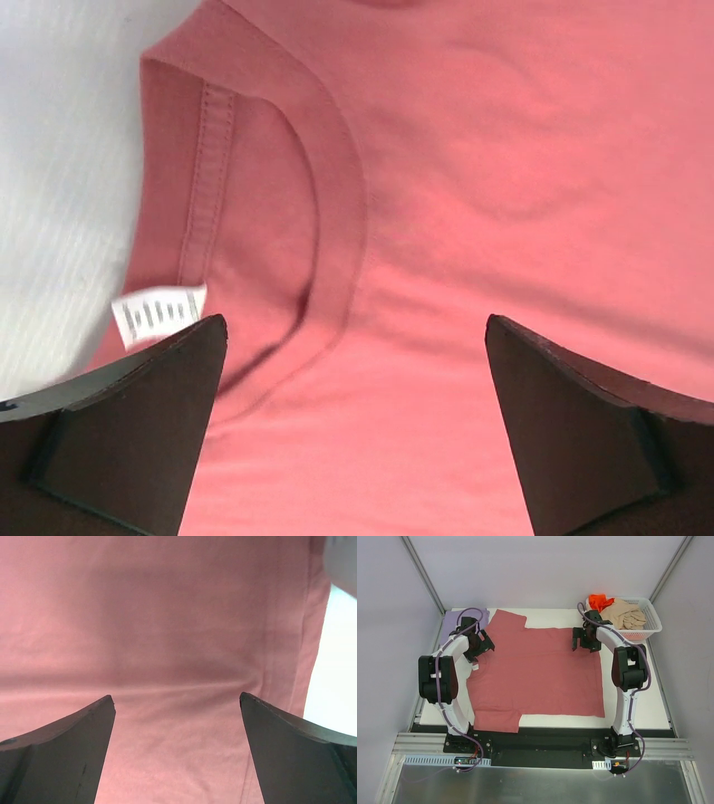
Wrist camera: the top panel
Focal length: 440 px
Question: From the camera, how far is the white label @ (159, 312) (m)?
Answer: Looks like 0.168 meters.

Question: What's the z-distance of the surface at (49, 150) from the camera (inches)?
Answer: It's about 5.5 inches away.

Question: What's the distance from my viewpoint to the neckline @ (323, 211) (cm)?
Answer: Somewhere near 17.5 centimeters.

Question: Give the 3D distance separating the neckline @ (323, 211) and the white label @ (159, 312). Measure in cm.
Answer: It's about 7.5 centimeters.

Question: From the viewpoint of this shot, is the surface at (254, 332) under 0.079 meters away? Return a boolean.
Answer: False

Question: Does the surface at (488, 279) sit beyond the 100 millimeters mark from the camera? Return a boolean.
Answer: True

